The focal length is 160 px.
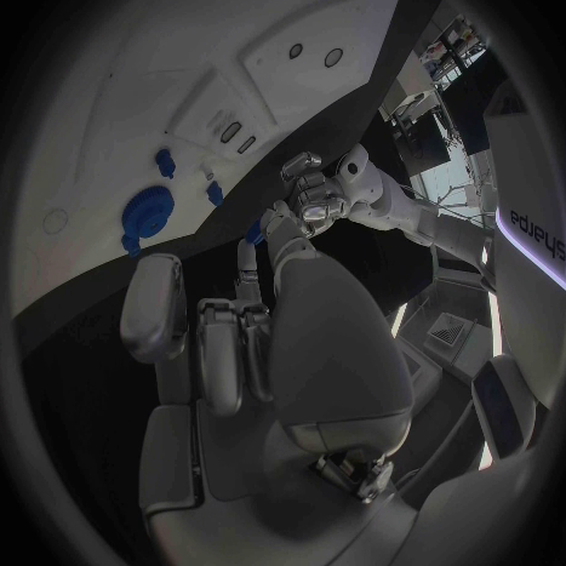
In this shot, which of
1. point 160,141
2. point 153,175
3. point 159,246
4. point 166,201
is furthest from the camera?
point 159,246

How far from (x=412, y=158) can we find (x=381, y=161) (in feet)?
1.137

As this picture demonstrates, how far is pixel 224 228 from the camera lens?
0.438 meters

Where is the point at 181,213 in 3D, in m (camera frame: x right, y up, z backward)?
(-0.149, 0.082, -0.203)

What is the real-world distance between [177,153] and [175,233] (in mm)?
156

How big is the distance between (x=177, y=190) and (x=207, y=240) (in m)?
0.272

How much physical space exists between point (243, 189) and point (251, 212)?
19.9cm

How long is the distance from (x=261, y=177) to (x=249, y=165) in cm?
8.2

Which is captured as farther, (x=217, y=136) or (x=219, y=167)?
(x=219, y=167)

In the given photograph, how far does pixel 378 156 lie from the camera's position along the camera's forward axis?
1080 millimetres

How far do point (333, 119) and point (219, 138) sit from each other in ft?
0.770

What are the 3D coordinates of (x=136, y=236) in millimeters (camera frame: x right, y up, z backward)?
(-160, 41, -131)

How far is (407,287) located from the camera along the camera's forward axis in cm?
123.3

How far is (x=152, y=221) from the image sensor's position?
0.132 metres

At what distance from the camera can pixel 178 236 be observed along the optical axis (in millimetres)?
259

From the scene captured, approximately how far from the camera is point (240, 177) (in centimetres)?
24.5

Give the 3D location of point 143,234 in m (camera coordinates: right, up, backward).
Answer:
(-0.152, 0.043, -0.135)

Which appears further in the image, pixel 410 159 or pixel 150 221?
pixel 410 159

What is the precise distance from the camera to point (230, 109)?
0.103 meters

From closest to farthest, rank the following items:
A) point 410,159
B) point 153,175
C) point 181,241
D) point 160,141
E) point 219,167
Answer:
point 160,141
point 153,175
point 219,167
point 181,241
point 410,159

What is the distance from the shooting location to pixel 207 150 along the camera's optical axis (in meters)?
0.138

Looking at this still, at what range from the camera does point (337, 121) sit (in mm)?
254

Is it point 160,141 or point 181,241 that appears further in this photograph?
point 181,241
